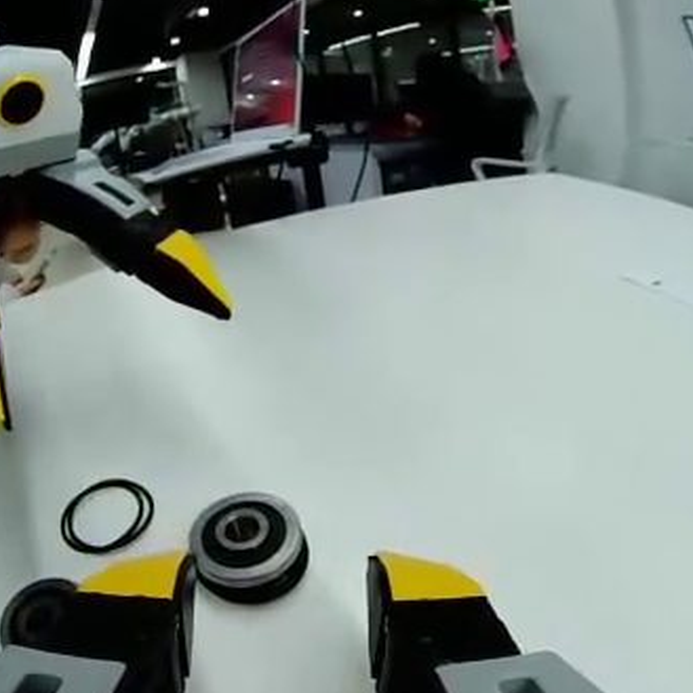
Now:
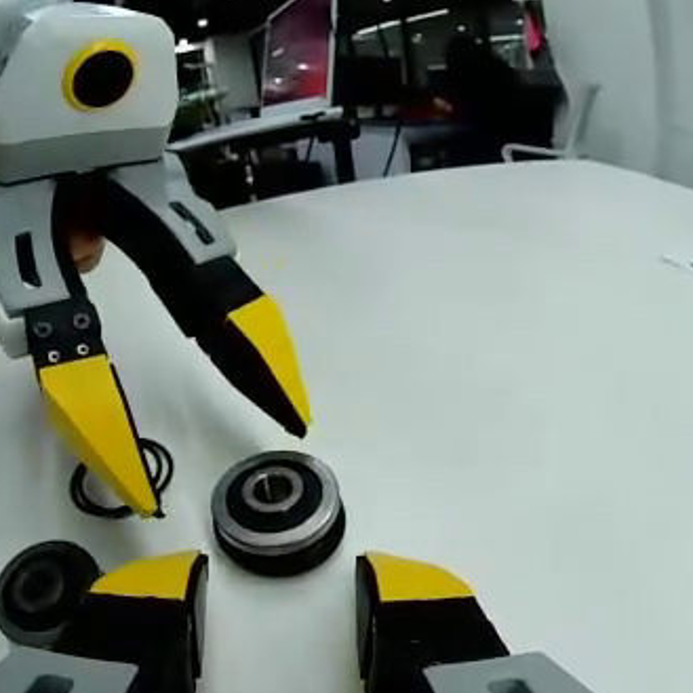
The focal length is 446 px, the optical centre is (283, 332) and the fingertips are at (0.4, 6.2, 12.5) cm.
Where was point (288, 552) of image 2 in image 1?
[257, 584]
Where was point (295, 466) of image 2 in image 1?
[262, 507]
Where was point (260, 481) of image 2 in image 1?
[230, 522]
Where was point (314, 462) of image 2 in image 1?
[278, 502]
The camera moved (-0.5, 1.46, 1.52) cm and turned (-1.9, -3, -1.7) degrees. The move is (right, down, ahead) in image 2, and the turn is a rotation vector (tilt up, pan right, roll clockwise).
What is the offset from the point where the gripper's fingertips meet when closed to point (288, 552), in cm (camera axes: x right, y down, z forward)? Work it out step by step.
Same point in image 1: (257, 584)
Lens distortion: too large to triangulate
Depth by eye ≈ 12.1 cm
Right of the camera ≈ 0.2 cm
Down from the camera ≈ 6.5 cm
Offset = (right, down, depth) − fingertips = (0.2, 6.5, 12.1) − (0.4, 6.2, 12.5) = (-0.2, 0.3, -0.4) cm
Between the fingers? yes
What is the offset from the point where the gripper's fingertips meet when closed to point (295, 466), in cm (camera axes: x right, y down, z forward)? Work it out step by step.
Same point in image 1: (262, 507)
Lens distortion: too large to triangulate
Depth by eye ≈ 14.5 cm
Right of the camera = (x − centre x) × depth ÷ focal length = (295 − 283) × 14.5 ÷ 446 = 0.4 cm
Down from the camera = (y − centre y) × depth ÷ focal length = (466 − 332) × 14.5 ÷ 446 = 4.4 cm
Offset = (right, down, depth) − fingertips = (0.4, 4.4, 14.5) − (0.4, 6.2, 12.5) = (0.0, -1.8, 2.0) cm
Between the fingers? no
